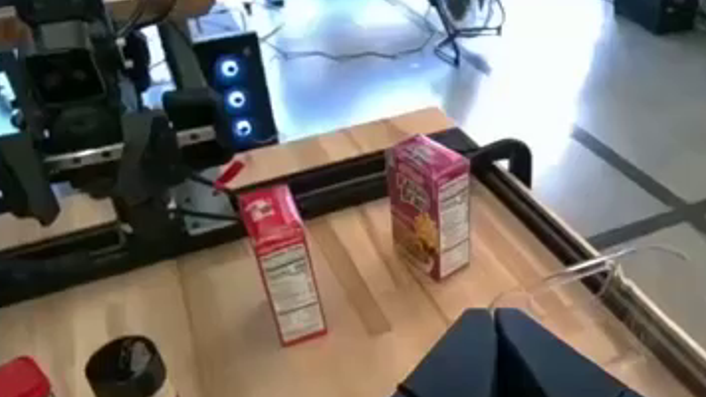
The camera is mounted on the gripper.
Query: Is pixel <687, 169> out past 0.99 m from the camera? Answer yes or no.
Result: Yes
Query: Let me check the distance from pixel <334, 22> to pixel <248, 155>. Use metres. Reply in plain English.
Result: The distance is about 3.24 m.
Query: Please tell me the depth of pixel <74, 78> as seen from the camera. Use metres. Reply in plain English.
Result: Around 0.46 m.
